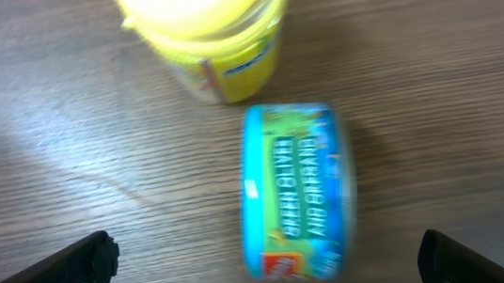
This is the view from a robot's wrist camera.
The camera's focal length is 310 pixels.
The yellow tub located at [205, 13] is positioned to the gripper's left.
The distance from the fingertips to the tin can located at [299, 189] is 22 mm.
The approach depth from the fingertips to the yellow tub located at [205, 13] is about 22 mm.
The gripper's vertical error to the yellow tub located at [205, 13], expressed in its own frame, is 66 mm up.
